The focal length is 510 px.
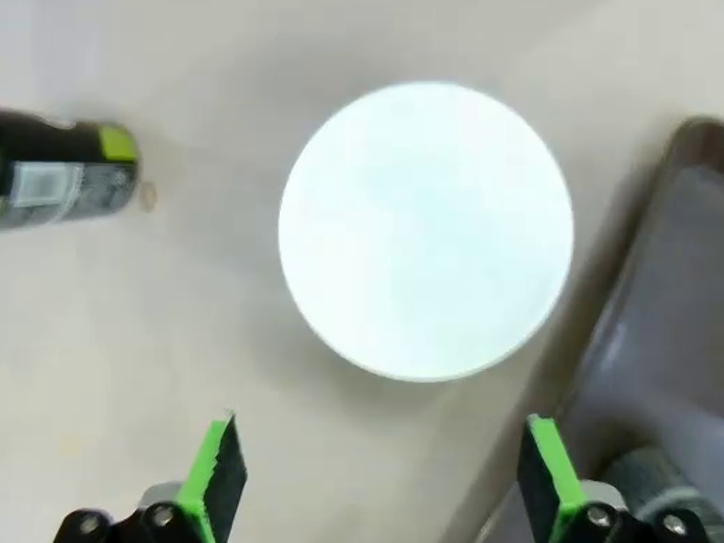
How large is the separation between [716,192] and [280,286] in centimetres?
23.3

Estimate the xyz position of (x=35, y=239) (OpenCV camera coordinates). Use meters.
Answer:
(-0.202, -0.021, 0.271)

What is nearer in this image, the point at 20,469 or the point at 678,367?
the point at 678,367

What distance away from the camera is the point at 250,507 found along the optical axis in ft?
0.901

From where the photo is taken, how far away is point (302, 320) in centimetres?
25.6

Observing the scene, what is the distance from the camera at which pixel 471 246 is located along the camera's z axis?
193 millimetres

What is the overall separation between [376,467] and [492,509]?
0.067 metres

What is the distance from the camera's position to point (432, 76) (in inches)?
9.19

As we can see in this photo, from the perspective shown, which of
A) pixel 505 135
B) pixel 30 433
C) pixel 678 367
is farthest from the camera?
pixel 30 433

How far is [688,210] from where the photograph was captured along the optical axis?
0.222 metres

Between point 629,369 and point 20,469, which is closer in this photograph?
point 629,369

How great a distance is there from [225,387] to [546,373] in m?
0.170

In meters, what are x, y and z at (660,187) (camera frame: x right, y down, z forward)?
(0.132, -0.038, 0.198)

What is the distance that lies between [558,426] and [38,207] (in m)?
0.266

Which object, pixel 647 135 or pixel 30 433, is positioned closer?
pixel 647 135

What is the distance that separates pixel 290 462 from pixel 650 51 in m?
0.293

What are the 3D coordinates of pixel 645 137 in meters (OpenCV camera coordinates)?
(0.142, -0.069, 0.223)

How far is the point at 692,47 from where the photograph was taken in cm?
21.3

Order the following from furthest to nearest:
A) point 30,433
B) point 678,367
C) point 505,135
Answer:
point 30,433, point 678,367, point 505,135

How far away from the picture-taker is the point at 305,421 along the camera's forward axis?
0.262 meters

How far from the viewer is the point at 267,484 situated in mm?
271

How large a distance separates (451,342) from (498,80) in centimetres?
12.8

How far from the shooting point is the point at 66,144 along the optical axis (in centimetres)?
19.2
